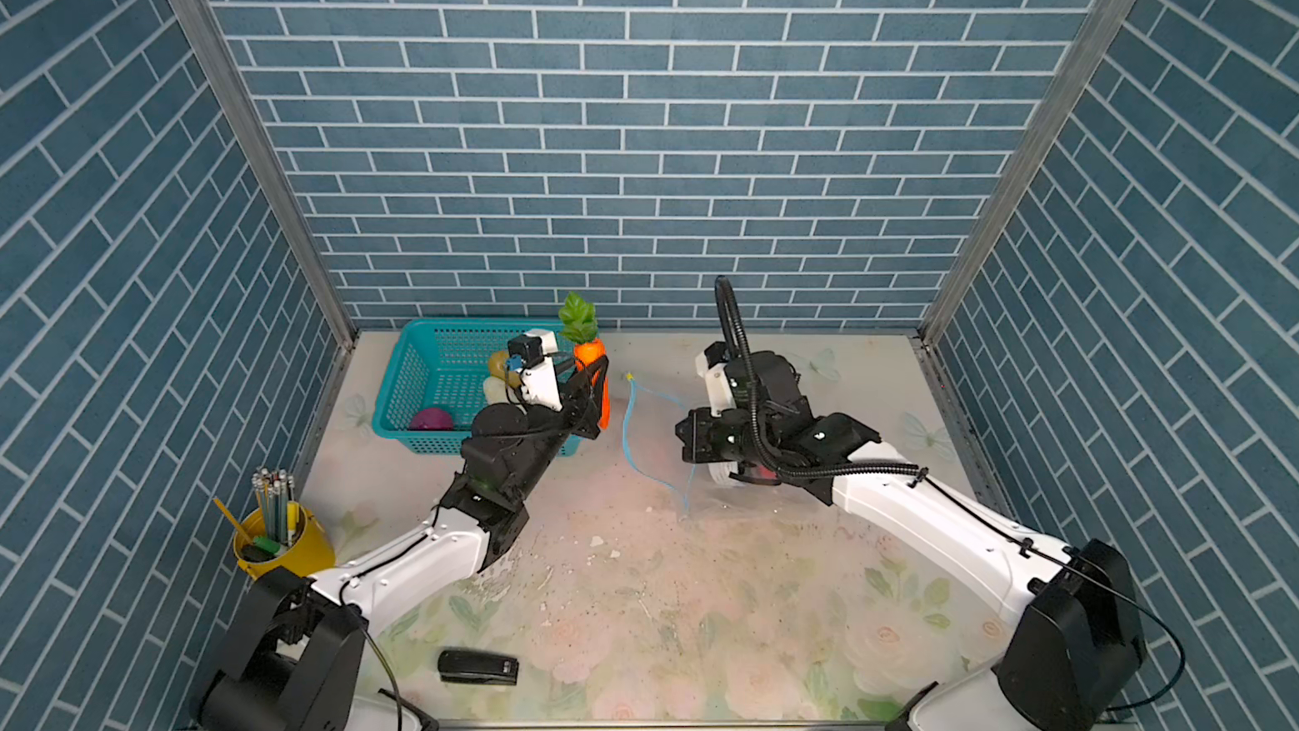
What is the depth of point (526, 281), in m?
1.179
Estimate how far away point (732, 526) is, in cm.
96.7
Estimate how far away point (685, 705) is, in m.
0.802
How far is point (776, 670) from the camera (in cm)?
83.5
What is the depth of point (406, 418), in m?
1.040
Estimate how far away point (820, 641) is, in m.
0.858
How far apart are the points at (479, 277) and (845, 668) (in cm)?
88.4
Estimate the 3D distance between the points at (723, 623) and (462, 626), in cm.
37.0
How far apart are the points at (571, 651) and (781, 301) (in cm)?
75.8
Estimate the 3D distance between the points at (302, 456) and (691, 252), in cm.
79.5
